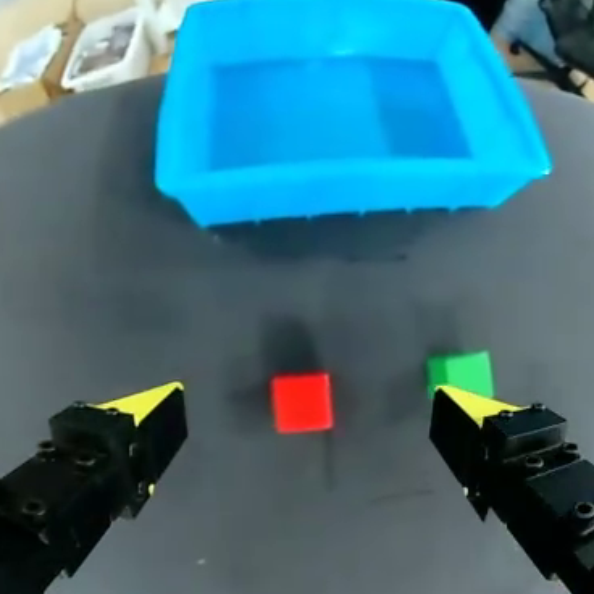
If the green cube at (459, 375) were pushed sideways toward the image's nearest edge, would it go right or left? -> right
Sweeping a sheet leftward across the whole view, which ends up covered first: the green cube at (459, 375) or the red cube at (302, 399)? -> the green cube
